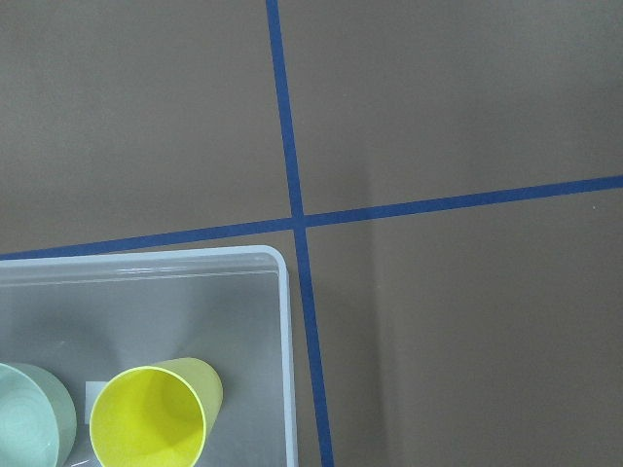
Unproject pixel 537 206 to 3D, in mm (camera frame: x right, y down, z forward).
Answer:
(183, -24, 367)

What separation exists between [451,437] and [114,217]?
1.086 feet

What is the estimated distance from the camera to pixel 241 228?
14.96 inches

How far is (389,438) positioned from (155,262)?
228 mm

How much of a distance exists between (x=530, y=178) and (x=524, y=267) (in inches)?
2.85

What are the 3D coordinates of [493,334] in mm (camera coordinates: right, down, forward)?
(145, 79, 362)

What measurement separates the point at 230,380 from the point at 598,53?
1.331ft

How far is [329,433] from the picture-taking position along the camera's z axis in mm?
365

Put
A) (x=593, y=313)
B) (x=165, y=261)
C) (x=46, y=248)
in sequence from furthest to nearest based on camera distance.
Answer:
(x=46, y=248), (x=593, y=313), (x=165, y=261)

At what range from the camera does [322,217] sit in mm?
376

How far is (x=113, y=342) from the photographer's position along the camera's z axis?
1.243ft

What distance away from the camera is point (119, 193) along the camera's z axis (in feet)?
1.27

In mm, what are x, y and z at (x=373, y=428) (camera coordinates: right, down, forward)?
(49, 154, 363)

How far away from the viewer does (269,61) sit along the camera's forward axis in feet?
1.27

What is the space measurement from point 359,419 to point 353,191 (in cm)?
18.6

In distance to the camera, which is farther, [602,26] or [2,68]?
[2,68]

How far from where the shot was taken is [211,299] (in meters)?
0.38

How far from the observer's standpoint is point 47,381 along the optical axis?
1.205ft

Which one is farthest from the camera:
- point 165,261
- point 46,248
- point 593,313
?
point 46,248

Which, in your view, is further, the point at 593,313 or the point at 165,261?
the point at 593,313

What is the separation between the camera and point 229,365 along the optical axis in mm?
372

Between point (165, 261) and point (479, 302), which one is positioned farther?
point (479, 302)

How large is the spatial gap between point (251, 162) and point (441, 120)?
0.16 metres
